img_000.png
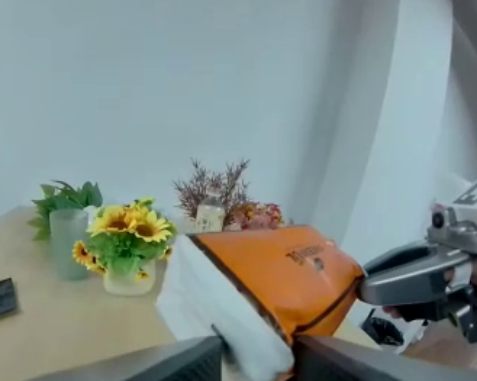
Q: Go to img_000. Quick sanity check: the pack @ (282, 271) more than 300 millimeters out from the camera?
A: no
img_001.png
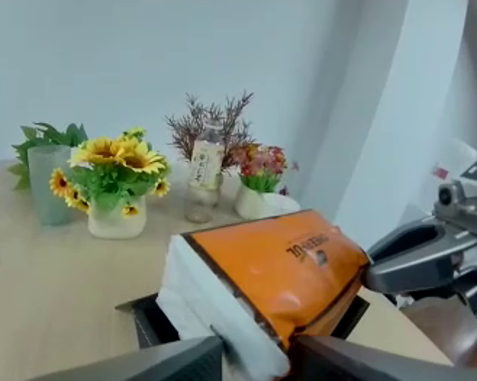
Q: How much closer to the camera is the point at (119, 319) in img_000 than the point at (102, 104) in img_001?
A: 401 millimeters
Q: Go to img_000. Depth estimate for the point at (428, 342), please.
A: about 1211 millimeters
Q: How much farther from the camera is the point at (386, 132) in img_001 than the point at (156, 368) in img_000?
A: 757 millimeters
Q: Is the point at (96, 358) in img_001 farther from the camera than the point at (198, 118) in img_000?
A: no
